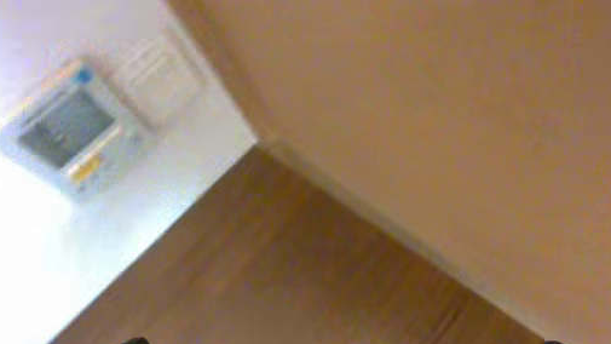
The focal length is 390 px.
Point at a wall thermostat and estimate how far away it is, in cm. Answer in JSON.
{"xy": [73, 135], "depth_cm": 42.7}
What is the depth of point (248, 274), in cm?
55.4
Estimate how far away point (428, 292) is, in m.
0.50
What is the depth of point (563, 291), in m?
0.36
